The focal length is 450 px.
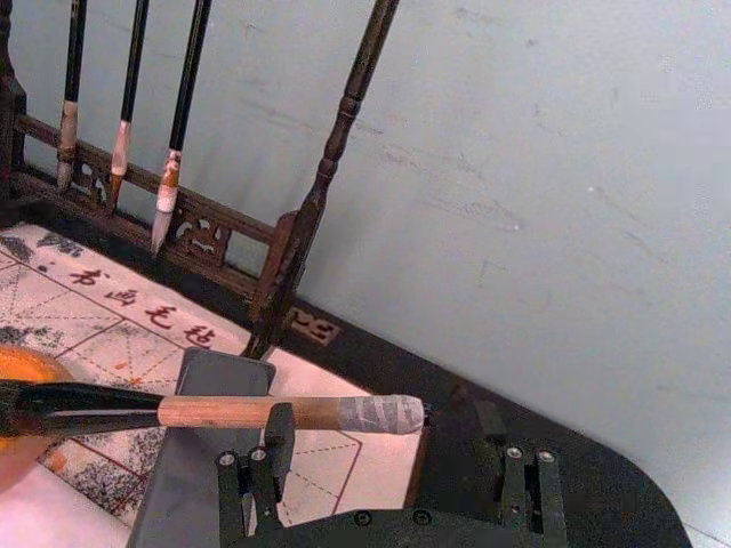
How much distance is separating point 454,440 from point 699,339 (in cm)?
22.1

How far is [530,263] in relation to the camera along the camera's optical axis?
0.386 meters

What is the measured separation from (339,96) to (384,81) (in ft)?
0.132

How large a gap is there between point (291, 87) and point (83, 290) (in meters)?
0.238

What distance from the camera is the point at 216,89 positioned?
1.343ft

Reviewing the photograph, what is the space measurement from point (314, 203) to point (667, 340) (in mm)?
317

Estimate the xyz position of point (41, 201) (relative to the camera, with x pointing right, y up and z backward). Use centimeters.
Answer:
(-30.1, 6.9, -41.8)

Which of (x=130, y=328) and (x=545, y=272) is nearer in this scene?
(x=130, y=328)

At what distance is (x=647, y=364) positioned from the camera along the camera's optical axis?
387mm

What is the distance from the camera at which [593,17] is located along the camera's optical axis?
1.026 ft

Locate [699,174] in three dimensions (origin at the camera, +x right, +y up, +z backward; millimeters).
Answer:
(248, 74, -327)

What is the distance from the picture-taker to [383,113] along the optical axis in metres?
0.376

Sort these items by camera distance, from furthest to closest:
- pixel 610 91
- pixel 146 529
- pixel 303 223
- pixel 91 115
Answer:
1. pixel 91 115
2. pixel 610 91
3. pixel 303 223
4. pixel 146 529

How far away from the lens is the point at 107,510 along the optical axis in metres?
0.221

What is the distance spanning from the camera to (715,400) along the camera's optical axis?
383mm

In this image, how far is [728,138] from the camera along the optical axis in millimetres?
315

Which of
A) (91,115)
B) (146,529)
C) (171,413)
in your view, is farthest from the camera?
(91,115)

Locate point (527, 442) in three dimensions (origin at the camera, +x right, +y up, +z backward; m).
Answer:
(0.140, -0.144, -0.382)

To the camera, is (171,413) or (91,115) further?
(91,115)

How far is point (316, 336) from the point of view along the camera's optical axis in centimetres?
40.3

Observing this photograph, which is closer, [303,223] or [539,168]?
[303,223]

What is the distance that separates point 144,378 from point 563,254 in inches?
13.16

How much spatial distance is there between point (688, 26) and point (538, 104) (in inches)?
3.97
